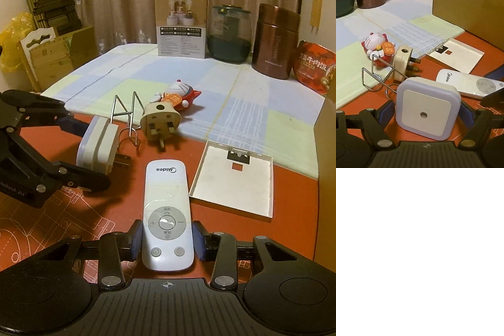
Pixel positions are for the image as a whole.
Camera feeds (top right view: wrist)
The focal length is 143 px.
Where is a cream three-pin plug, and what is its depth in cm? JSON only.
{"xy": [402, 63], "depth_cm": 18.7}
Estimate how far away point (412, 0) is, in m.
0.528
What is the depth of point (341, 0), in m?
0.363
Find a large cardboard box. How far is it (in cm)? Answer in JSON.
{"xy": [487, 10], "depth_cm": 27.7}
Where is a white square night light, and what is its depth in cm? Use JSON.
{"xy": [426, 109], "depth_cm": 13.5}
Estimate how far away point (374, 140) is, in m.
0.061
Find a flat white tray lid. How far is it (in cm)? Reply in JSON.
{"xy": [455, 55], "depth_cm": 27.6}
